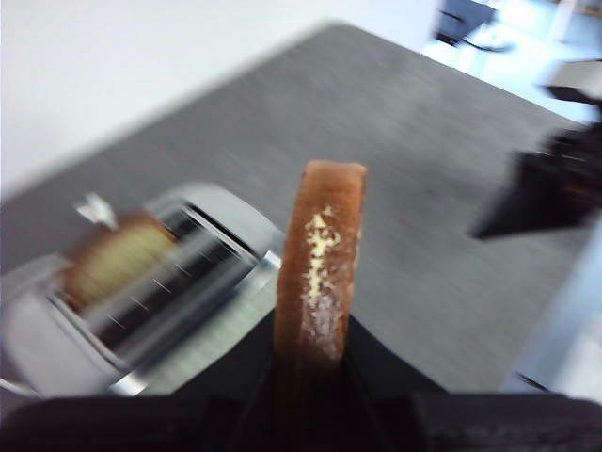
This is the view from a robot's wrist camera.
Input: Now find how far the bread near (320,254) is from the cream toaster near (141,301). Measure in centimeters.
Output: 35.4
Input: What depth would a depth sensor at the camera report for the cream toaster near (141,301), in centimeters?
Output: 39.9
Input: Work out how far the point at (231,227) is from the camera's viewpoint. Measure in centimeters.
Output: 44.8
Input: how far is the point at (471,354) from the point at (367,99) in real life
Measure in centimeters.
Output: 57.1
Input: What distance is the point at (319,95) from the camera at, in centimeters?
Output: 92.0
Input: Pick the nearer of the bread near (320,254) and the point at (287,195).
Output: bread near (320,254)
